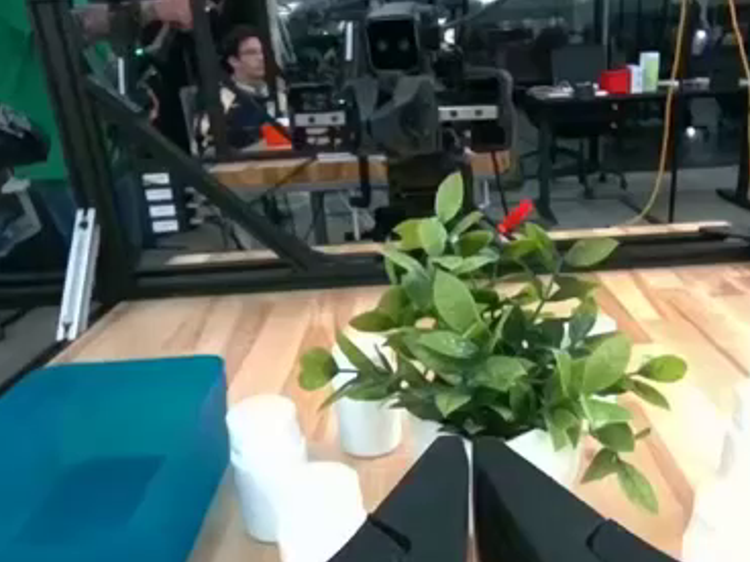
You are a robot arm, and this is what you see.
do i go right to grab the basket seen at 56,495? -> no
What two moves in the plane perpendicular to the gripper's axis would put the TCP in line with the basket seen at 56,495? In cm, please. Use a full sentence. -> To line the gripper up with the basket seen at 56,495 in its own frame, it should move 23.4 cm to the left and 16.5 cm down.
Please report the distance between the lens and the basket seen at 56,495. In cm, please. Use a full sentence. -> The basket seen at 56,495 is at a depth of 40.8 cm.
